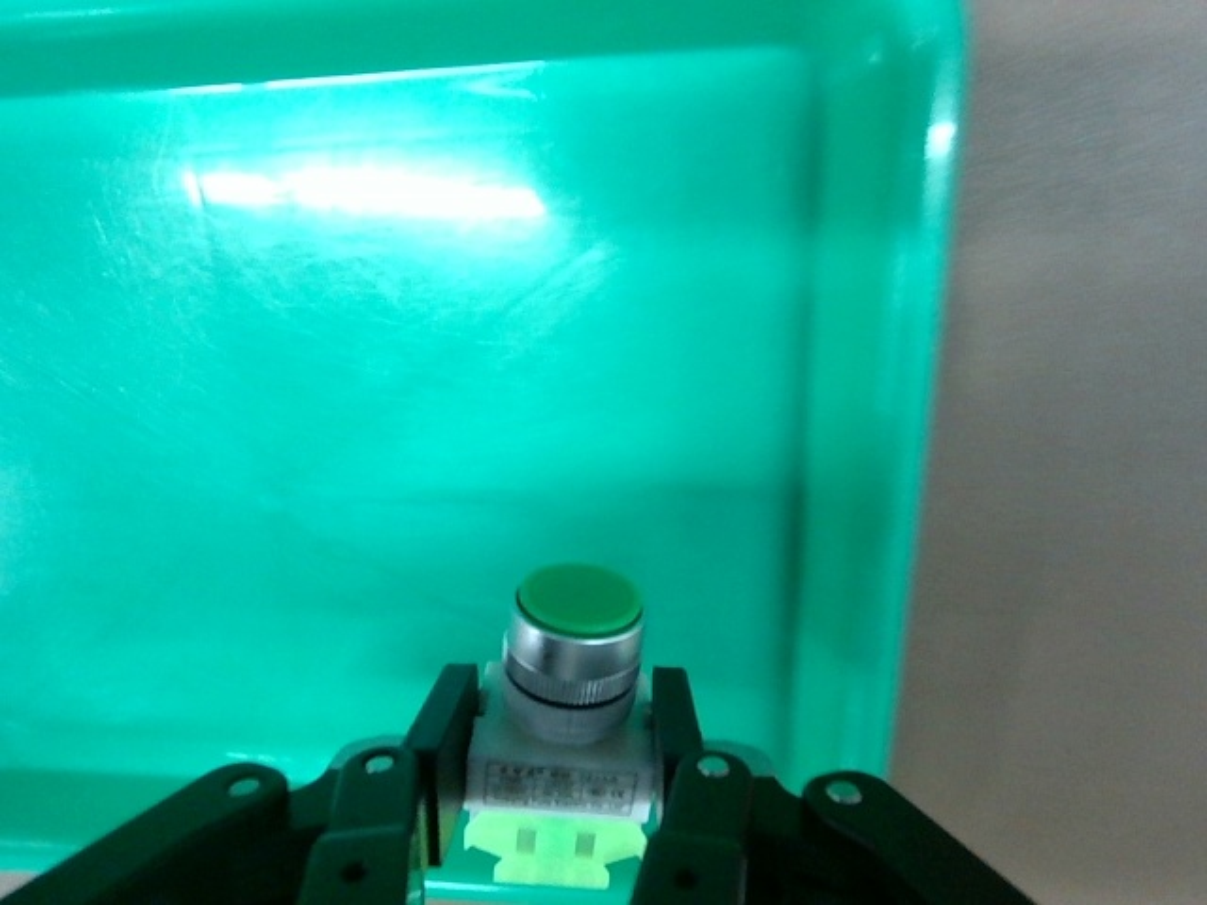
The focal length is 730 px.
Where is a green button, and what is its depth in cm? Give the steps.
Pixel: (585, 602)
Edge pixels: (519, 600), (638, 600)
Size in pixels = 638 − 519 = 119 px
Real size ≈ 2.3 cm
Distance from the camera = focal length × real size ÷ size in pixels = 730 × 2.3 ÷ 119 = 14.1 cm
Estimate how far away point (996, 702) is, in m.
0.209
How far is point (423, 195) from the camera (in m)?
0.170
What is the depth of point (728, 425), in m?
0.184
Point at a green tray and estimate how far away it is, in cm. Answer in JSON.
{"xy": [408, 302], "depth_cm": 18.0}
